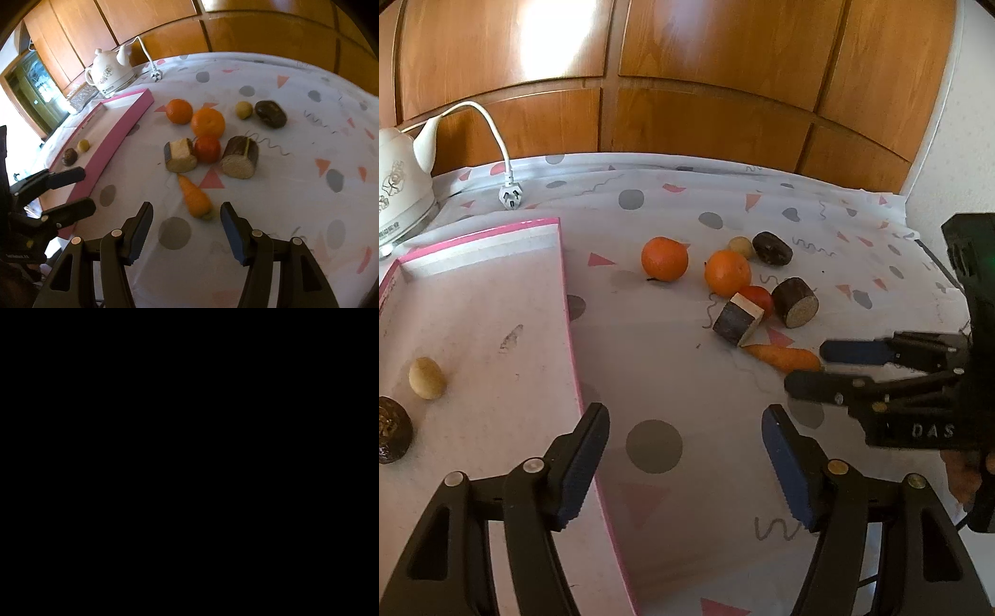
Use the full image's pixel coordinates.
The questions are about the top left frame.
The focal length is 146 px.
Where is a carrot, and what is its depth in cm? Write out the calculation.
Location: (195, 198)
Edges: (183, 199), (201, 189)
Span in pixels = sqrt((201 - 183)**2 + (199 - 189)**2) = 21 px
True span ~ 1.8 cm
Depth = focal length * true span / span in pixels = 146 * 1.8 / 21 = 12.5 cm
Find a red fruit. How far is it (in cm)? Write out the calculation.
Location: (208, 149)
Edges: (204, 135), (210, 163)
Span in pixels = sqrt((210 - 204)**2 + (163 - 135)**2) = 29 px
True span ~ 3.1 cm
Depth = focal length * true span / span in pixels = 146 * 3.1 / 29 = 15.6 cm
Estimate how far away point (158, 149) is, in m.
0.19
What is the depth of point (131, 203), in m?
0.15
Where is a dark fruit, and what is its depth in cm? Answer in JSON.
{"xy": [270, 114], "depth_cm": 15.0}
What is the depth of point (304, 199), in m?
0.10
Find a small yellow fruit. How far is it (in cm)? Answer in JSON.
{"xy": [243, 109], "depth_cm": 17.5}
